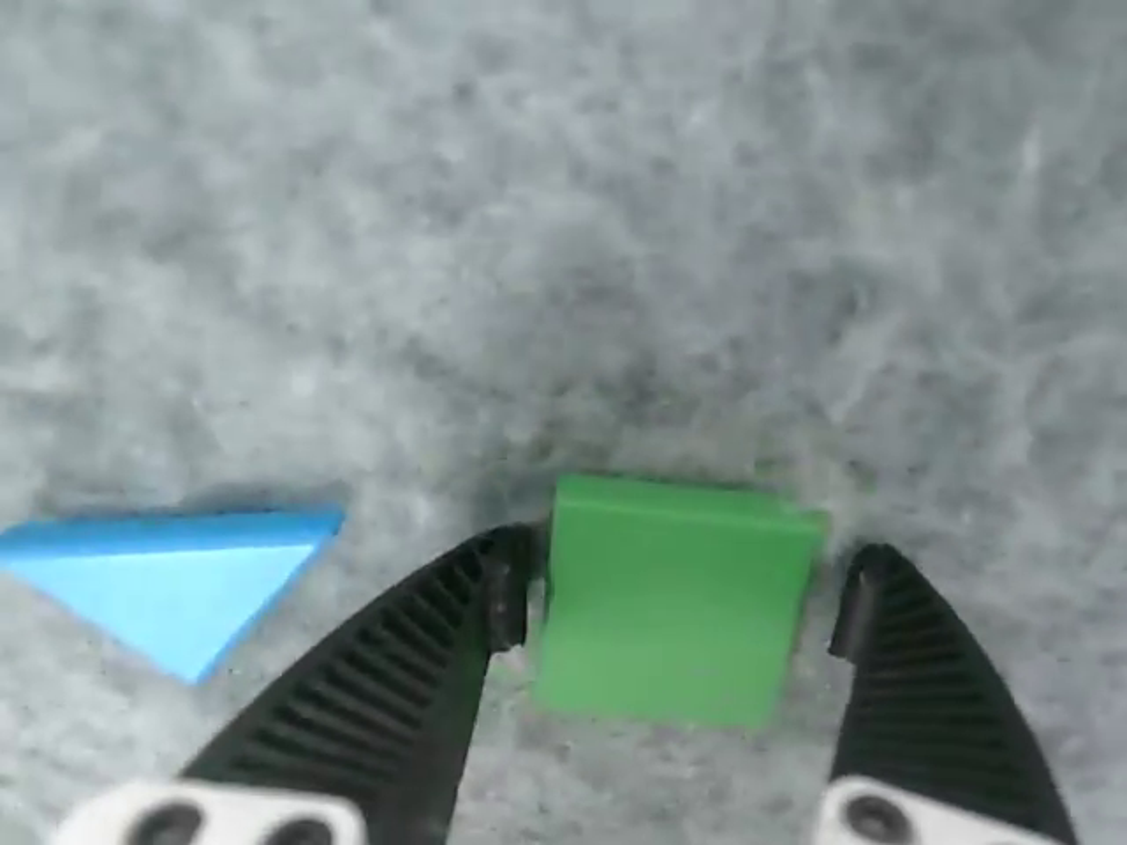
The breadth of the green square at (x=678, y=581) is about 3.6 cm.
